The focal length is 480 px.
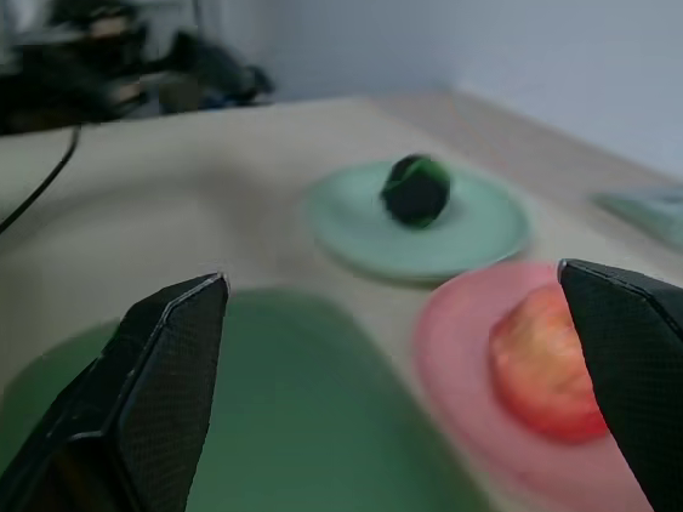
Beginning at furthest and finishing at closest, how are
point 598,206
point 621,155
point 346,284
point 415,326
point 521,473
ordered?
point 621,155 > point 598,206 > point 346,284 > point 415,326 > point 521,473

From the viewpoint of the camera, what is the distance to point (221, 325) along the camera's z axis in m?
0.097

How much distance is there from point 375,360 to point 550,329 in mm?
109

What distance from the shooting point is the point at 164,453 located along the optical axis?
0.067 metres

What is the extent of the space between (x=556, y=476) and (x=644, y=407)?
176 millimetres

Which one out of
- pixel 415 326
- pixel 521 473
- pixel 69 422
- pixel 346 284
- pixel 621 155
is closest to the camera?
pixel 69 422

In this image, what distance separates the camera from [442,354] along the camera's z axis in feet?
0.953

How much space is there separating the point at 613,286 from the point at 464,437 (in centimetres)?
17.9

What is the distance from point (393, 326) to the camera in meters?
0.318

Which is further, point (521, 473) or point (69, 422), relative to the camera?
point (521, 473)

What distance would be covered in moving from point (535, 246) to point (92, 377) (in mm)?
394

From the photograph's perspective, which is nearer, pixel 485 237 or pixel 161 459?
pixel 161 459

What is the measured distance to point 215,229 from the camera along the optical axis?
425mm

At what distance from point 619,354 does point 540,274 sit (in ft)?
0.925

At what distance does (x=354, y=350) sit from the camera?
0.981 feet

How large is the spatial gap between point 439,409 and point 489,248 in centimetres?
17.6

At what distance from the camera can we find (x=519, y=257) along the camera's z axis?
1.270ft

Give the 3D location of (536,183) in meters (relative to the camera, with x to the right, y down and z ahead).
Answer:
(0.210, -0.078, 0.510)

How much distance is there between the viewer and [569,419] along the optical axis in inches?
9.02

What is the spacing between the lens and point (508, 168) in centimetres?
54.8

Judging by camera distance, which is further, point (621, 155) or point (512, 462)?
point (621, 155)

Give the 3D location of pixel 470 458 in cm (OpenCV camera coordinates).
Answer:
(6.4, 10.0, 23.6)

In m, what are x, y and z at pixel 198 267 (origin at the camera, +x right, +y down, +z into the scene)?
(-0.112, 0.009, 0.377)
